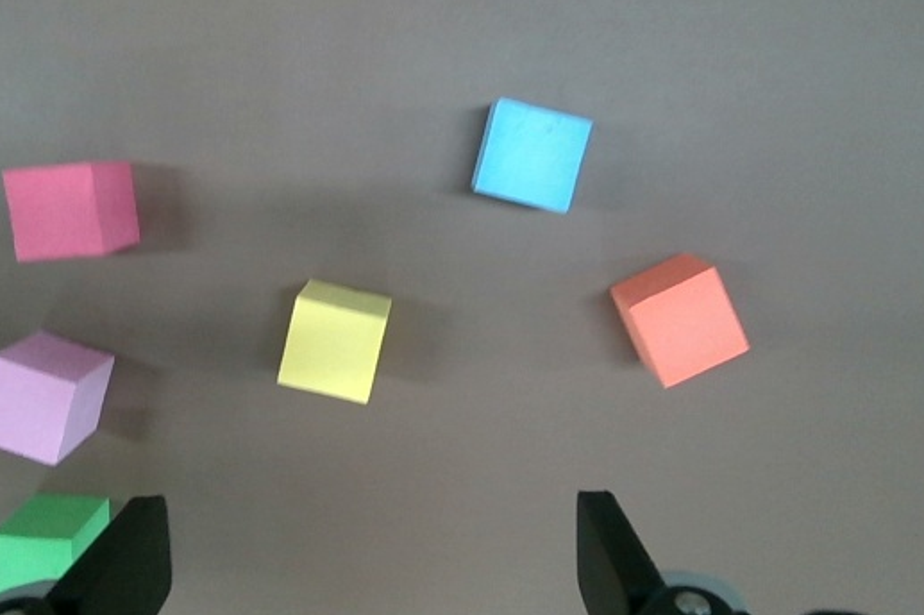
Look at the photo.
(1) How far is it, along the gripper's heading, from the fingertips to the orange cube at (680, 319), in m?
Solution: 0.287 metres.
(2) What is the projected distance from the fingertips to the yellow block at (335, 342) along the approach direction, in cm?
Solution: 29.2 centimetres.
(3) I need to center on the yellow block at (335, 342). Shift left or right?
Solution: Left.
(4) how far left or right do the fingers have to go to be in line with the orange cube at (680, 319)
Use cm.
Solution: Right by 18.5 centimetres.
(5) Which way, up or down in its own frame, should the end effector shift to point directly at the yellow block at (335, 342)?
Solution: Down.
